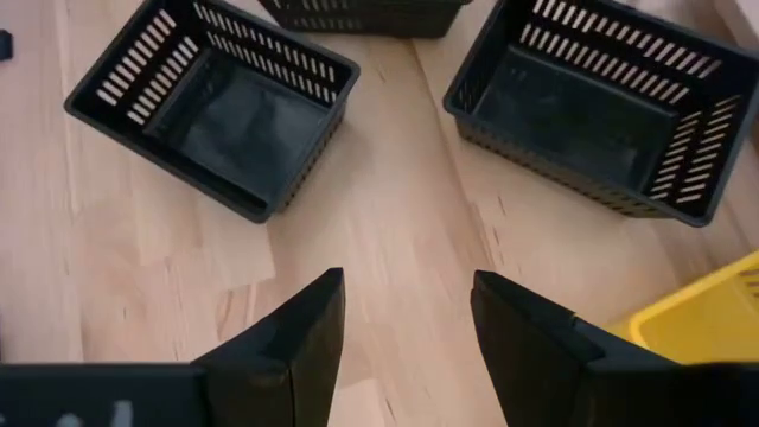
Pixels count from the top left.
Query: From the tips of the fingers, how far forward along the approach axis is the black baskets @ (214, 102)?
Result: 20.4 cm
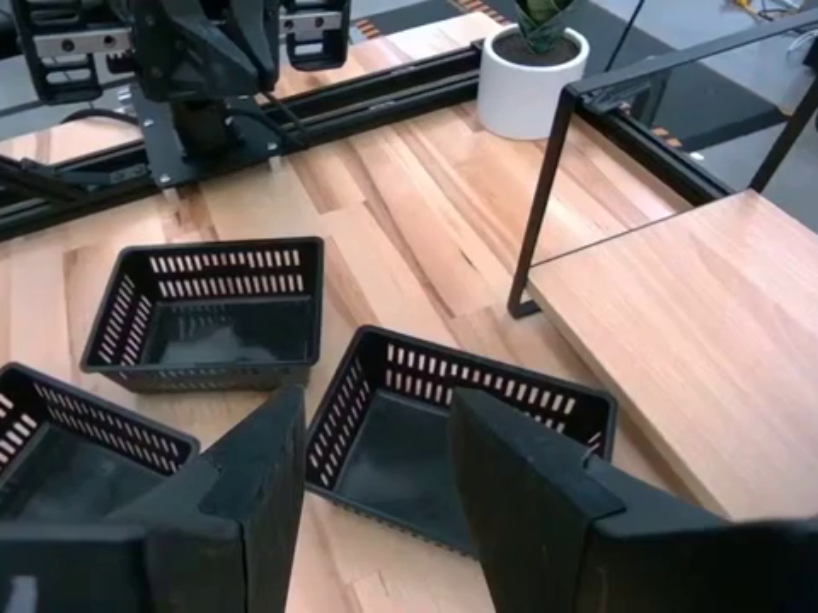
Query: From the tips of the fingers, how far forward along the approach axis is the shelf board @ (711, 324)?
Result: 21.9 cm
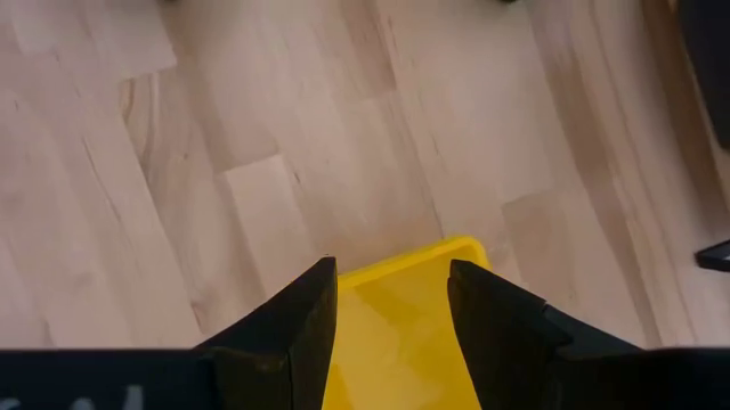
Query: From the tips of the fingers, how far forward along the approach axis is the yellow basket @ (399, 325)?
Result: 12.2 cm
